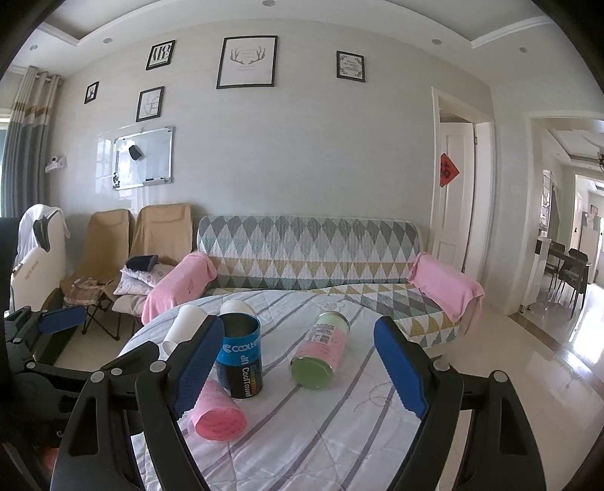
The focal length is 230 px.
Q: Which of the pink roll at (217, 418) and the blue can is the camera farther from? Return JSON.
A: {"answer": "blue can"}
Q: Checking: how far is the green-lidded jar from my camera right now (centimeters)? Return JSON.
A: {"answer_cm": 29.0}
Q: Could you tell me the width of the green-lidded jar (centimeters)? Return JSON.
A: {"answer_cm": 5.9}
